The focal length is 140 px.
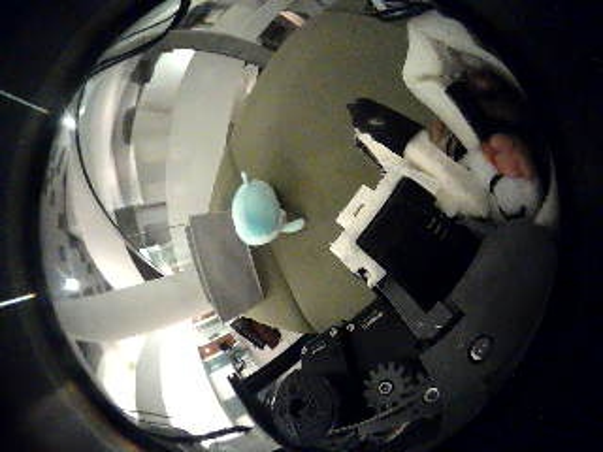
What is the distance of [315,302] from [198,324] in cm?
876.9

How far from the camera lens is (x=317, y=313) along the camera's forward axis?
0.300 meters

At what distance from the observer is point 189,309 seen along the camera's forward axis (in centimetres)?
100.7

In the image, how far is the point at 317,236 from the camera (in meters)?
0.258

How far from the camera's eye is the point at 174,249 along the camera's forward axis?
12.057 feet

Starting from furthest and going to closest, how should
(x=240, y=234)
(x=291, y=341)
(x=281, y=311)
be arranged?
(x=291, y=341), (x=281, y=311), (x=240, y=234)

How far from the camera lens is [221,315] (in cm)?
33.4

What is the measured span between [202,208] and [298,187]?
442.4 cm

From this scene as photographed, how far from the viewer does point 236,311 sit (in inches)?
14.56

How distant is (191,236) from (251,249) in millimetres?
283

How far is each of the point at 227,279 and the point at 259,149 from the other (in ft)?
1.224

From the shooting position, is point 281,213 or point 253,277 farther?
point 253,277

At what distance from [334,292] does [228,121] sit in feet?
14.782

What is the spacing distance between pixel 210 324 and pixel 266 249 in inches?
344.85

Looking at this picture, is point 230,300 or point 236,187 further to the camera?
point 236,187

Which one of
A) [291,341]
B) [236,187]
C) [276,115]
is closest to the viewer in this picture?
[276,115]

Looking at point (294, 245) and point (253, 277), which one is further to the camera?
point (253, 277)

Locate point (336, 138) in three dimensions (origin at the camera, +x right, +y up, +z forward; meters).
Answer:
(0.057, 0.131, 0.197)

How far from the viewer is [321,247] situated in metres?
0.257

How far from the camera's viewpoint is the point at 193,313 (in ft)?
3.362

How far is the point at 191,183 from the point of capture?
301.7 cm

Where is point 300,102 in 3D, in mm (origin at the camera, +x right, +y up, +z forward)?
(3, 234, 225)

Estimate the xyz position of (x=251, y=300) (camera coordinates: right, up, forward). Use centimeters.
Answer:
(-15.4, -25.1, 41.4)
